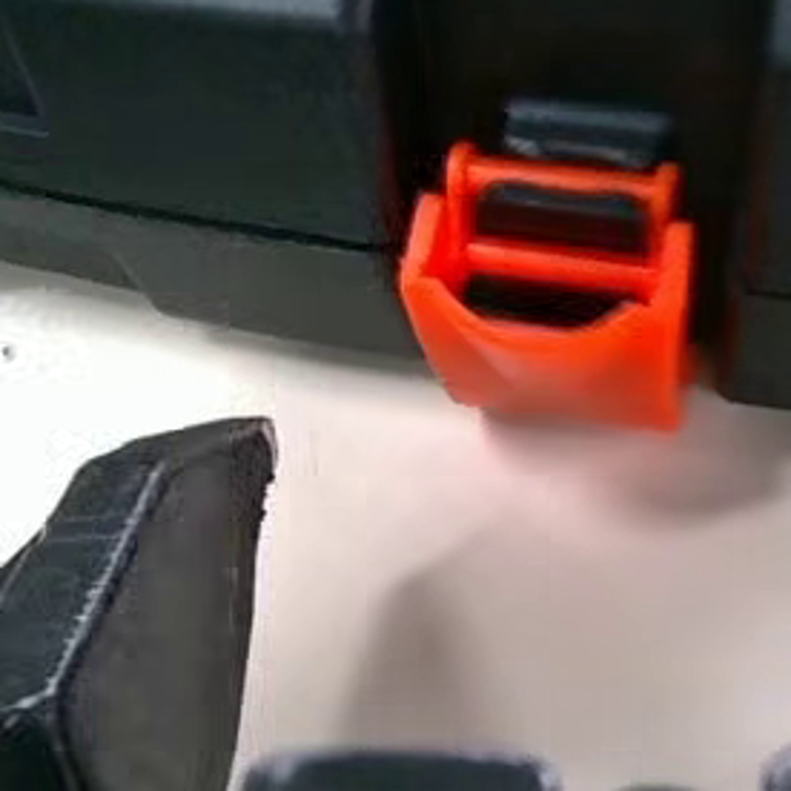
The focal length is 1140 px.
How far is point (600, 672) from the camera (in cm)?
11.9
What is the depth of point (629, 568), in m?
0.125
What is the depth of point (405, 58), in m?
0.101
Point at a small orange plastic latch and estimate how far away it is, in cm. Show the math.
Location: (611, 371)
Edge pixels: (401, 270), (689, 298)
Size in the image = sqrt((689 - 401)^2 + (298 - 270)^2) = 289 px
Real size ≈ 2.7 cm
Depth = focal length * real size / size in the image = 1140 * 2.7 / 289 = 10.7 cm
